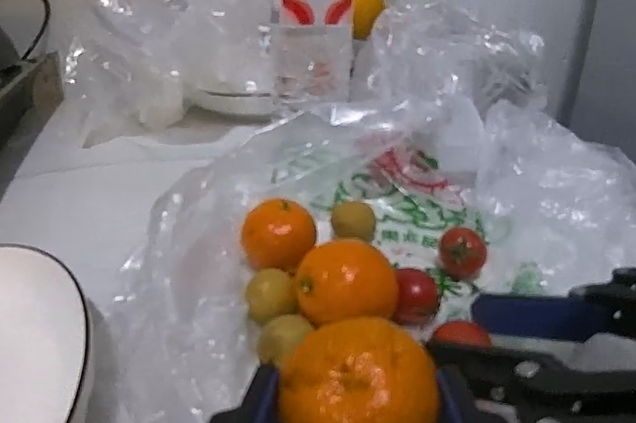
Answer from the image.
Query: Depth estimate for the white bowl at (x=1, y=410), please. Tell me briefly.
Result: 0.129 m or so.
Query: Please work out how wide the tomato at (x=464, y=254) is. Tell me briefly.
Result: About 0.028 m across.
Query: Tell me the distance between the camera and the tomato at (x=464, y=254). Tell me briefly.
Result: Maybe 0.221 m.
